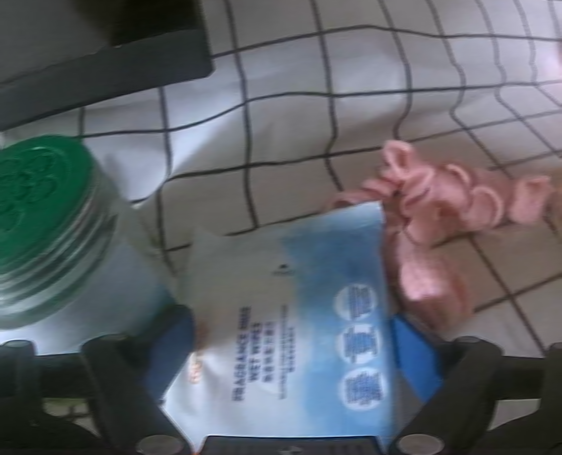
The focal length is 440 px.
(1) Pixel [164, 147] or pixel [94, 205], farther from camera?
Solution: pixel [164, 147]
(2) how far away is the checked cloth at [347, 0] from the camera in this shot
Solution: 0.225 m
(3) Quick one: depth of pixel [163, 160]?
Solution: 0.225 m
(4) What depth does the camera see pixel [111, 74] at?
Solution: 0.138 m
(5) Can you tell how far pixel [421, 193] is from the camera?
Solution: 0.196 m
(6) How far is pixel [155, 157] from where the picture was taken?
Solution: 0.225 m
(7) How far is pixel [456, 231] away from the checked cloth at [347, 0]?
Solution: 0.142 m
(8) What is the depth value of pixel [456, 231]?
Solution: 0.194 m
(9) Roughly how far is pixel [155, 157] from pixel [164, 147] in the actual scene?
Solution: 0.008 m
